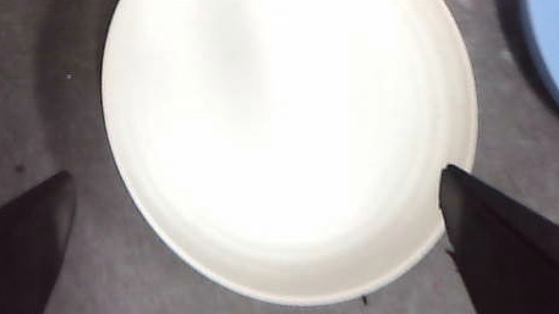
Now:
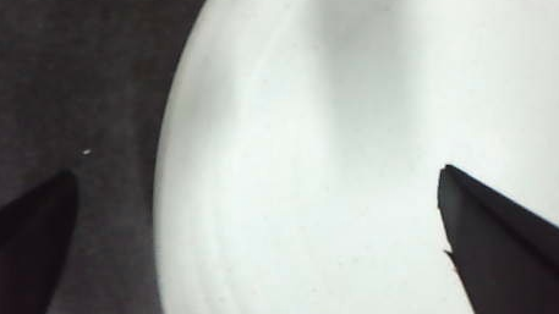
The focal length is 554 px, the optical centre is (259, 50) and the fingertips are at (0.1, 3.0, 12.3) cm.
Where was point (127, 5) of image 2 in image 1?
[91, 2]
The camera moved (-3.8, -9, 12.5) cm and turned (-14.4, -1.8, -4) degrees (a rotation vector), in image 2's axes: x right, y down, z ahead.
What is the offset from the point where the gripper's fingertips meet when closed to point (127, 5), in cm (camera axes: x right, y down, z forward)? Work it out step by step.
Match in image 1: (91, 2)
Lens distortion: small
Corrected for the turn = (91, 2) rotated by (14.4, 1.8, 4) degrees = (110, -155)
Disparity in y = -155 - 5 = -160 px
Pixels from centre = -155 - 50 = -205 px
Depth = (focal length * move down - pixels from centre * move ahead) / disparity = (554 * (-9) - (-205) * 12.5) / (-160) = (-4986 - (-2562.5)) / (-160) = -2423.5 / (-160) = 15.1 cm
Right of the camera = (x - centre x) * depth / focal length = (127 - 259) * 15.1 / 554 = -3.6 cm
Down from the camera = (y - centre y) * depth / focal length = (5 - 50) * 15.1 / 554 = -1.2 cm
From the fingertips = (right, down, depth) - fingertips = (-3.6, -1.2, 15.1) - (0.1, 3.0, 12.3) = (-3.7, -4.2, 2.8) cm
Between the fingers? no
